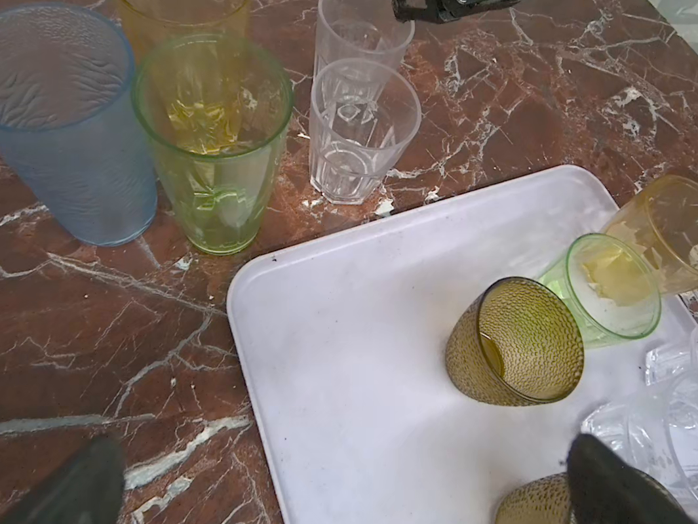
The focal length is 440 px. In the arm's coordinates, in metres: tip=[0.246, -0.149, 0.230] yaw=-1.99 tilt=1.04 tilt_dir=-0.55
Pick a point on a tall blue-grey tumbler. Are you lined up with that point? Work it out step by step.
Tall blue-grey tumbler: at (39, 68)
Spot straight below the gripper: (271, 486)
Gap right in the picture ≈ -0.161 m
Gap up in the picture ≈ 0.197 m
Picture right, in the arm's axes = (cos(yaw), sin(yaw)) = (cos(-1.99), sin(-1.99)) = (-0.407, -0.913)
Picture up, in the arm's axes = (-sin(yaw), cos(yaw)) = (0.913, -0.407)
Move = gap right * picture right + gap up * picture up = -0.161 * (-0.407, -0.913) + 0.197 * (0.913, -0.407) = (0.245, 0.067) m
Goal = tip + move = (0.246, -0.149) + (0.245, 0.067) = (0.491, -0.082) m
Distance to move = sqrt(0.245^2 + 0.067^2) = 0.254 m
Lined up (within 0.02 m)? 0.254 >= 0.02, so no
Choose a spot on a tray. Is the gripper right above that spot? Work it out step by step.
Tray: at (398, 462)
Spot straight below the gripper: (271, 486)
Gap right in the picture ≈ 0.086 m
Gap up in the picture ≈ 0.014 m
Picture right, in the arm's axes = (cos(yaw), sin(yaw)) = (cos(-1.99), sin(-1.99)) = (-0.407, -0.913)
Picture up, in the arm's axes = (-sin(yaw), cos(yaw)) = (0.913, -0.407)
Move = gap right * picture right + gap up * picture up = 0.086 * (-0.407, -0.913) + 0.014 * (0.913, -0.407) = (-0.022, -0.084) m
Goal = tip + move = (0.246, -0.149) + (-0.022, -0.084) = (0.224, -0.233) m
Distance to move = sqrt((-0.022)^2 + (-0.084)^2) = 0.087 m
Lined up (within 0.02 m)? 0.087 >= 0.02, so no
